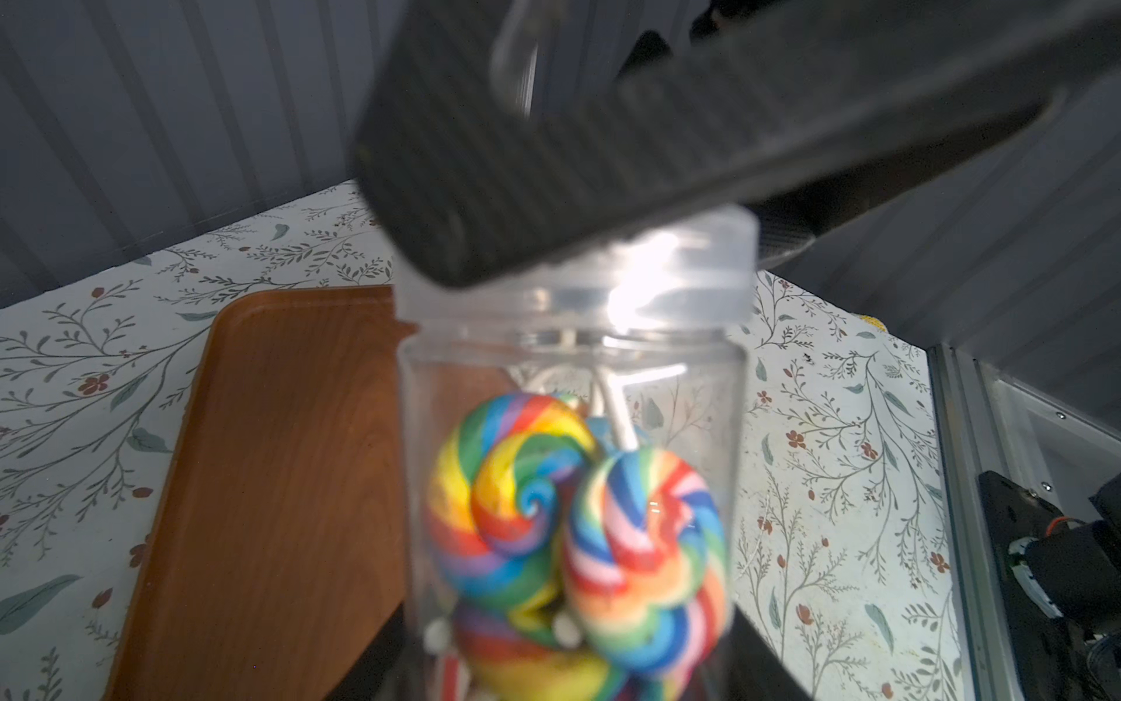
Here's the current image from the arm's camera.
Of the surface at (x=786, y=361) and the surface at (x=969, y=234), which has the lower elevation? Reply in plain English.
The surface at (x=786, y=361) is lower.

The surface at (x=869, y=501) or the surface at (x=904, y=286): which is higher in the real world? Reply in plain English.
The surface at (x=904, y=286) is higher.

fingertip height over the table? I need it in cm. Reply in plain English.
The tips are 17.6 centimetres up.

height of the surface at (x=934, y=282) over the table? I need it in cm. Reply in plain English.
Its height is 5.9 centimetres.

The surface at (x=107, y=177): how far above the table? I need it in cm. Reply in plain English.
Its height is 5.8 centimetres.

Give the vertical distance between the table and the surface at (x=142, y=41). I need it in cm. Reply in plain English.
It's 13.8 centimetres up.

